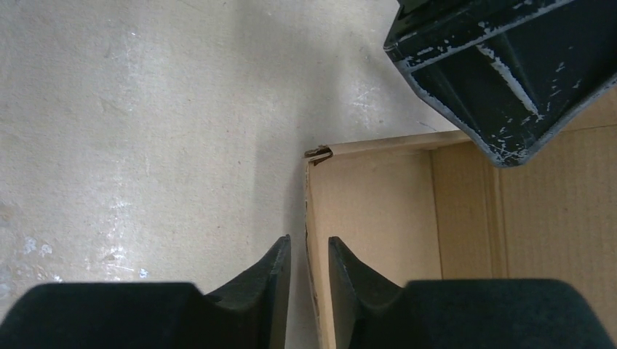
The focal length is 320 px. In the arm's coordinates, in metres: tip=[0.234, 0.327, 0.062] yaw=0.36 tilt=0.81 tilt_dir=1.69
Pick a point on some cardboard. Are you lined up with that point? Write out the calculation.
Cardboard: pixel (438, 216)
Where the gripper would land, going straight down: (291, 218)
Offset right in the image: about 0.103 m
Offset up in the image: about -0.002 m
Image right, in the arm's axes = (cos(yaw), sin(yaw)) = (cos(0.36), sin(0.36)) = (0.936, 0.352)
Image up, in the arm's axes = (-sin(yaw), cos(yaw)) = (-0.352, 0.936)
Move = offset right * image right + offset up * image up = 0.103 * (0.936, 0.352) + (-0.002) * (-0.352, 0.936) = (0.097, 0.034) m
New position = tip + move = (0.234, 0.327) + (0.097, 0.034) = (0.331, 0.361) m
Length of the move = sqrt(0.097^2 + 0.034^2) = 0.103 m
Lined up (within 0.02 m)? 0.103 >= 0.02, so no
